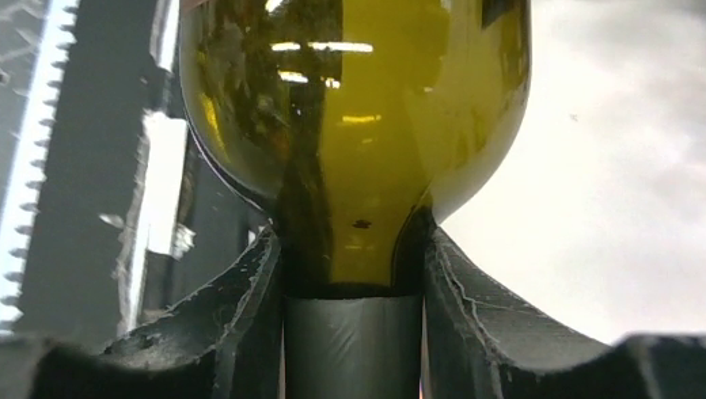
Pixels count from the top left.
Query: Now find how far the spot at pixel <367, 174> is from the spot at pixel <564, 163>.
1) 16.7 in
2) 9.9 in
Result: 2) 9.9 in
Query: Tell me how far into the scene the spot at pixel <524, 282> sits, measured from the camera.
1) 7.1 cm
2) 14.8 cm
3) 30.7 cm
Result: 3) 30.7 cm
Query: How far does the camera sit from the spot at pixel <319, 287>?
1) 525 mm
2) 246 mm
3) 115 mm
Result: 3) 115 mm
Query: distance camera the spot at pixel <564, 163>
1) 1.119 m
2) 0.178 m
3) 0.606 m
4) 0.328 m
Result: 4) 0.328 m
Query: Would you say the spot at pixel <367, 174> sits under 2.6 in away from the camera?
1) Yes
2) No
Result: 2) No
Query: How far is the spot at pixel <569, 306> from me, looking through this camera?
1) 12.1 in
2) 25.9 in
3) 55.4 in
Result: 1) 12.1 in
